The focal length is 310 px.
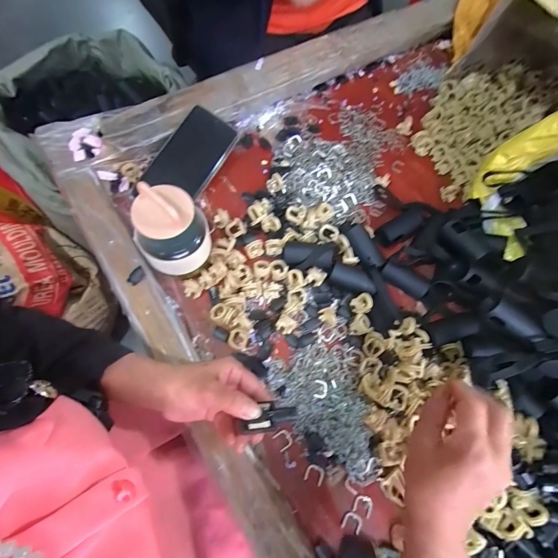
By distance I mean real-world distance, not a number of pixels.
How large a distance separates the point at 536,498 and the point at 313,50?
651 mm

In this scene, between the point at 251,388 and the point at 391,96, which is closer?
the point at 251,388

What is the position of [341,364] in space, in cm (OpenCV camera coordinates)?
(7.7, 10.5, 38.4)

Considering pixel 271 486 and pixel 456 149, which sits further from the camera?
pixel 456 149

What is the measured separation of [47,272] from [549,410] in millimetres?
952

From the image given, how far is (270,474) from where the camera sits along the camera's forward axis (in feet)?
1.090

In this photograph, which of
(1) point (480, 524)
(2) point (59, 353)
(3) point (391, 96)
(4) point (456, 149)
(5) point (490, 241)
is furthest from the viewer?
(3) point (391, 96)

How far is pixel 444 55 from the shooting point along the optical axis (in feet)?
1.856

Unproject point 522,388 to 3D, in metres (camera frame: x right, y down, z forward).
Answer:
(0.281, 0.126, 0.360)

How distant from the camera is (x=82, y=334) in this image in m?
0.306

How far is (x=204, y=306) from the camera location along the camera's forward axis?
0.393 metres

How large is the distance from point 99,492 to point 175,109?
45.7cm

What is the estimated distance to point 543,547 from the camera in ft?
0.992

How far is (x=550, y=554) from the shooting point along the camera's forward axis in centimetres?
30.1

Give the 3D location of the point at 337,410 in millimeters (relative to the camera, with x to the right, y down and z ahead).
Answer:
(67, 150, 357)

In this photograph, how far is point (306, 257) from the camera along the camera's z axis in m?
0.392

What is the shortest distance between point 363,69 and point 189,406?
0.592 metres

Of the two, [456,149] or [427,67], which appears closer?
[456,149]

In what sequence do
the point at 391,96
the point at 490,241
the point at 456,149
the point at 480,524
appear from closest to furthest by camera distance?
the point at 480,524 → the point at 490,241 → the point at 456,149 → the point at 391,96

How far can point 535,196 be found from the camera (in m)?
0.387

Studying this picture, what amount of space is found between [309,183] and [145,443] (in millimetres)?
381

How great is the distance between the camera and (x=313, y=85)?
51.2cm

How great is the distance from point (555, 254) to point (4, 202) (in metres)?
1.097
